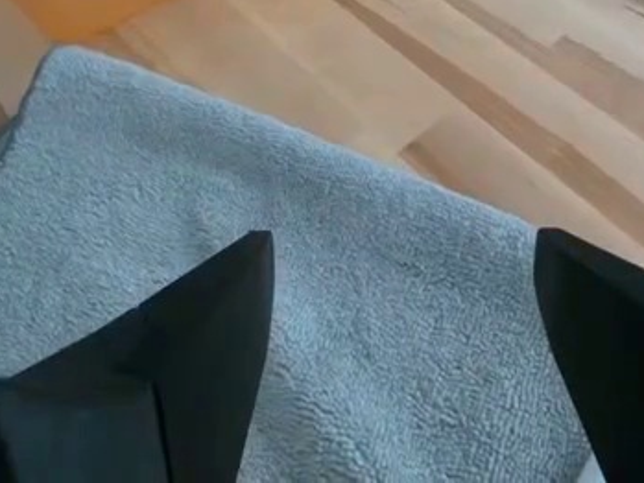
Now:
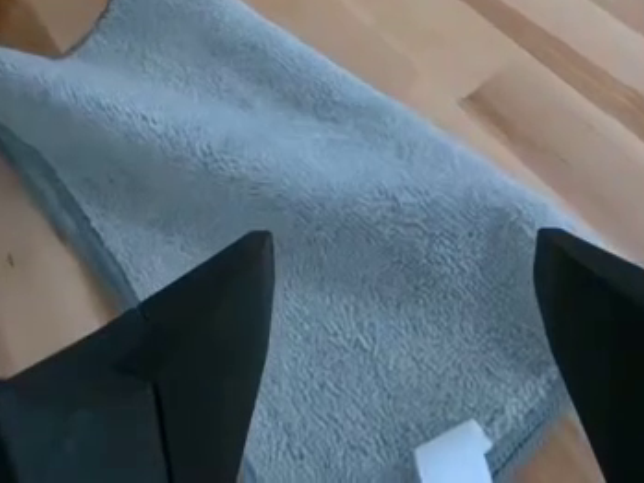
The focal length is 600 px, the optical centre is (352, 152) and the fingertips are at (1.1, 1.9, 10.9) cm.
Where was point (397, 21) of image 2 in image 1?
[340, 72]
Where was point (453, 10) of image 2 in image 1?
[394, 62]
